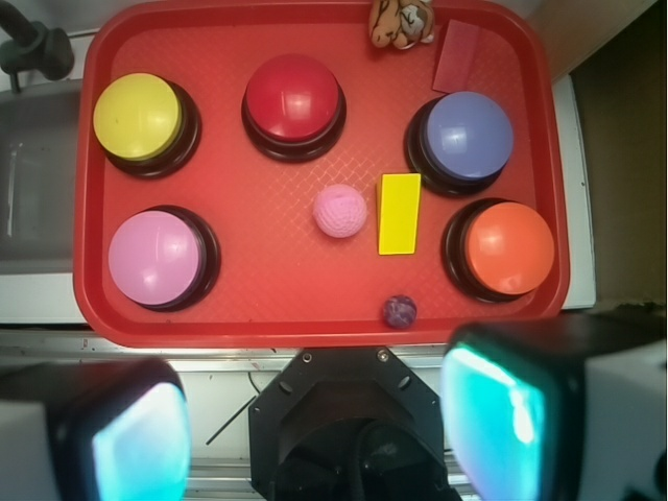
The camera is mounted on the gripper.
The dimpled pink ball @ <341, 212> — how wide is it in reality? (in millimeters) 41 millimeters
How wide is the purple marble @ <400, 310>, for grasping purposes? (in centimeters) 2.6 centimeters
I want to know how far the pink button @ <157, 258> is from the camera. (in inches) 9.6 inches
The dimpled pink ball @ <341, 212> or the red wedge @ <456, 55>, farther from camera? The red wedge
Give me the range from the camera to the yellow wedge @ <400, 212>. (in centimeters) 26.8 centimeters
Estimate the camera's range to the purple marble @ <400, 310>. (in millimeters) 263 millimeters
